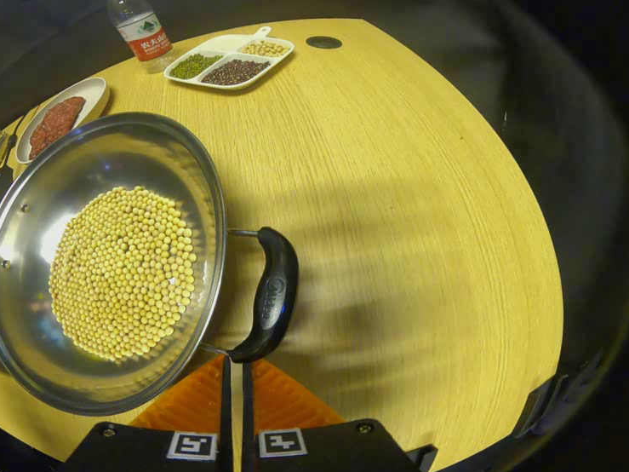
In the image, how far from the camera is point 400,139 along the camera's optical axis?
0.25 meters

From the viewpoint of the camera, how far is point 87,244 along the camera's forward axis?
193 millimetres

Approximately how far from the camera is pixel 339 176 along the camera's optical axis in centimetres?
23.6

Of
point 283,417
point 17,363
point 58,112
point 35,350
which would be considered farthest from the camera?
point 58,112

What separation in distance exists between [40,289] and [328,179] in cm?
31.9

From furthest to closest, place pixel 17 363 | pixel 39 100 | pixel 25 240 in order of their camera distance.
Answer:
pixel 39 100 > pixel 25 240 > pixel 17 363

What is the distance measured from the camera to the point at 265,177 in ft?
0.78

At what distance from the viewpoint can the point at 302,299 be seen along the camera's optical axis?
198 millimetres

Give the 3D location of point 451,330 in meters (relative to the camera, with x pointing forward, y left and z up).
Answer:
(0.190, -0.117, -0.080)

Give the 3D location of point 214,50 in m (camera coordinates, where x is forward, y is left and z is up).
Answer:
(0.308, 0.121, 0.325)

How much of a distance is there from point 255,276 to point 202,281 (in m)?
0.04

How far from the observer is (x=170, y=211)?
207 mm

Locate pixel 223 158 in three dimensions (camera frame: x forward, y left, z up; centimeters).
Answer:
(24.6, 8.5, 8.7)

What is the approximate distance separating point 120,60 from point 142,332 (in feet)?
1.96

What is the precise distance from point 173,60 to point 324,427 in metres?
0.51

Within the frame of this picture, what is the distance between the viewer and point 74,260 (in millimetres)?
187

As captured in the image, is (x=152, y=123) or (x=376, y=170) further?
(x=376, y=170)

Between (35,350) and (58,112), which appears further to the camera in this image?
(58,112)

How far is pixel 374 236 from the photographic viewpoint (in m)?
0.22

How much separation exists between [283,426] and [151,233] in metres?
0.20

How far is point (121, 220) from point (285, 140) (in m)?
0.18

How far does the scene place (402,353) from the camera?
0.602 ft

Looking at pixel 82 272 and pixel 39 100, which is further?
pixel 39 100
